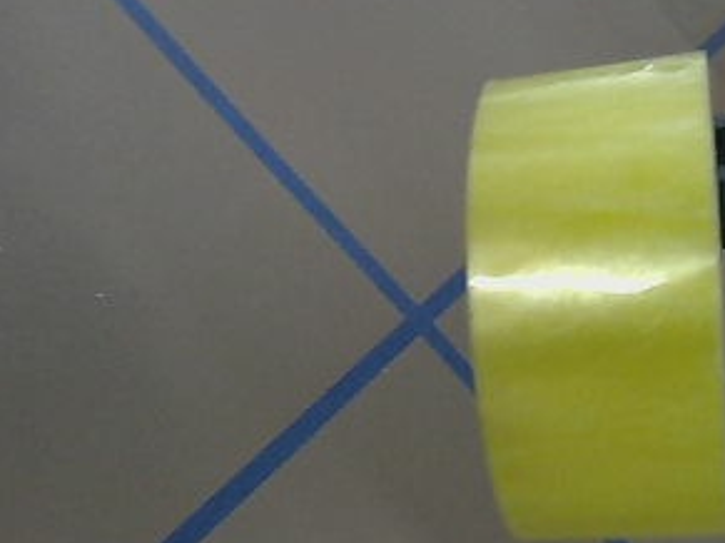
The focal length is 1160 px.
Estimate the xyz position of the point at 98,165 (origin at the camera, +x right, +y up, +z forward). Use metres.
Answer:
(-0.112, 0.045, 0.496)

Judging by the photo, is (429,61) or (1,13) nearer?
(1,13)

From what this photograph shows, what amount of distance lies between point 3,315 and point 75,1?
0.520ft

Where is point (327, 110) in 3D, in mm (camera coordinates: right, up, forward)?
(-17, 77, 565)

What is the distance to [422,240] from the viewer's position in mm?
556

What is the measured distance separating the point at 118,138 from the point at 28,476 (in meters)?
0.157

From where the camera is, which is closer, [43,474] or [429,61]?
[43,474]

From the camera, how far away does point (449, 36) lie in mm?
625

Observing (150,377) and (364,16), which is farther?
(364,16)

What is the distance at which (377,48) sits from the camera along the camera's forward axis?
59.8 centimetres

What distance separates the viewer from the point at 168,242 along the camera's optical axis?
19.46 inches

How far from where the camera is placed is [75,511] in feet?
1.401

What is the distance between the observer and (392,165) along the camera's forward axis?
0.568m

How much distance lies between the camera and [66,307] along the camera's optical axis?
1.516ft

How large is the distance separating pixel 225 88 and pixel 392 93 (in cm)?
9.1

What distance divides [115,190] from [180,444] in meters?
0.114

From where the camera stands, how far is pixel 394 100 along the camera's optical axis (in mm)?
588
